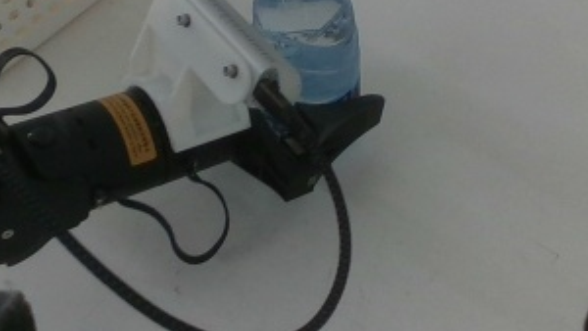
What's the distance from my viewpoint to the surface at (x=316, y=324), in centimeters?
49.8 centimeters

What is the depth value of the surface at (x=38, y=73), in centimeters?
63.0 centimeters

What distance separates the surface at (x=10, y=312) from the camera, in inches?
4.2 inches

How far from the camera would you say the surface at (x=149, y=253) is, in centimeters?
53.6 centimeters

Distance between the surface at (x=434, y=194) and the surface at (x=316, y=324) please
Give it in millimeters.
115 millimeters

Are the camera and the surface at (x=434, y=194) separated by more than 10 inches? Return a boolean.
true

